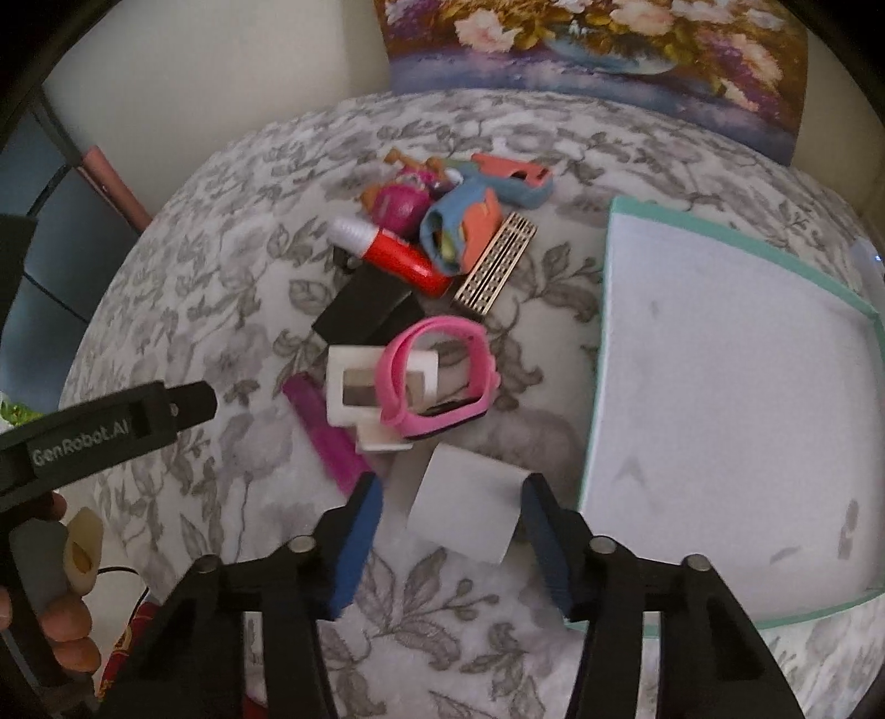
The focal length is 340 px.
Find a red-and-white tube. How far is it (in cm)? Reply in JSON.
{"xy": [354, 235], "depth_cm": 16.1}
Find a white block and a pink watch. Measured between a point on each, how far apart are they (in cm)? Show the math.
White block: pixel (465, 508), depth ≈ 12.7 cm
Pink watch: pixel (453, 413), depth ≈ 14.2 cm
Gap in the image plane ≈ 3.7 cm
Depth gap = 14.2 - 12.7 = 1.5 cm
Distance = √(gap in the image plane² + depth gap²) = √(3.7² + 1.5²) = 4.0 cm
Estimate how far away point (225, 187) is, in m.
0.365
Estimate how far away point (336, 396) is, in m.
0.143
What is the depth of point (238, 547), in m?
0.162
